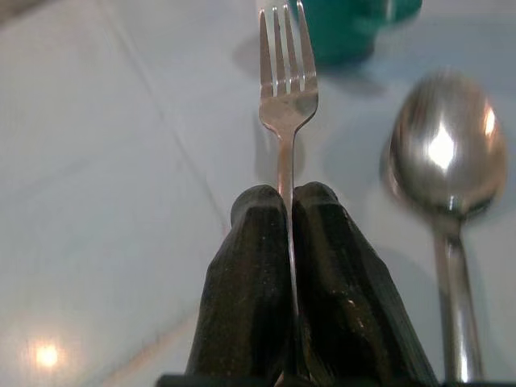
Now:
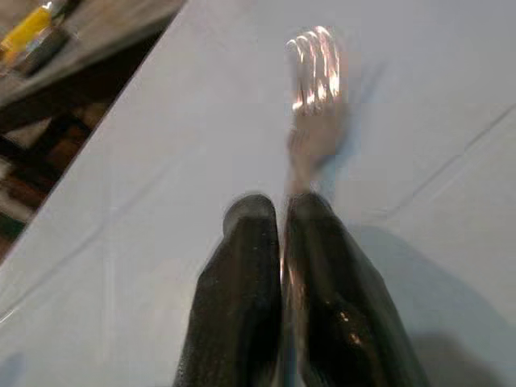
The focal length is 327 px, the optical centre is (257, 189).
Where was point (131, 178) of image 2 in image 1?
out of view
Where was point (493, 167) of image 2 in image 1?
[49, 182]
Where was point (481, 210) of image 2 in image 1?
[24, 203]
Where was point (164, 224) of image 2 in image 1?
out of view
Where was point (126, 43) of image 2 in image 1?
out of view
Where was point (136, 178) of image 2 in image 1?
out of view
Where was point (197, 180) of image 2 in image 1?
out of view
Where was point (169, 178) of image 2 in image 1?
out of view
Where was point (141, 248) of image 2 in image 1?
out of view
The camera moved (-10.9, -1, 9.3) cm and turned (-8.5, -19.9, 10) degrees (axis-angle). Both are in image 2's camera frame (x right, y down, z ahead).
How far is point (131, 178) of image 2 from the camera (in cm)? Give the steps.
Same point in image 1: out of view, so can't triangulate
Depth ~ 19.1 cm
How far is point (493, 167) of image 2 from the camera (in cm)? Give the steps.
Same point in image 1: (49, 182)
Lens distortion: small
Without the rotation = (49, 182) rotated by (8.5, 19.9, -10) degrees = (181, 160)
Disparity in x = 181 - 493 = -312 px
Pixels from centre = 181 - 257 = -76 px
Depth = (focal length * move right - pixels from centre * move ahead) / disparity = (327 * (-10.9) - (-76) * 9.3) / (-312) = (-3564.3 - (-706.8)) / (-312) = -2857.5 / (-312) = 9.2 cm
